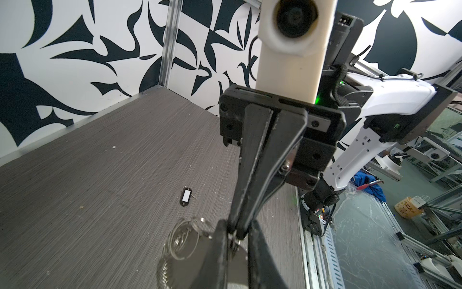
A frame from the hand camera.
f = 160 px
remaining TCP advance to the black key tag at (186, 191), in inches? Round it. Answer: ~11 inches
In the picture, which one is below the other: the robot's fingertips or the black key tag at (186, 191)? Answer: the robot's fingertips
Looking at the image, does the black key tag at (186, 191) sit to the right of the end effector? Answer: no
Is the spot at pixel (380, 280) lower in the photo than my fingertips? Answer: yes
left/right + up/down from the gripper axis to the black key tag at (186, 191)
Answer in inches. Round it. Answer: left: 5 inches and down: 9 inches
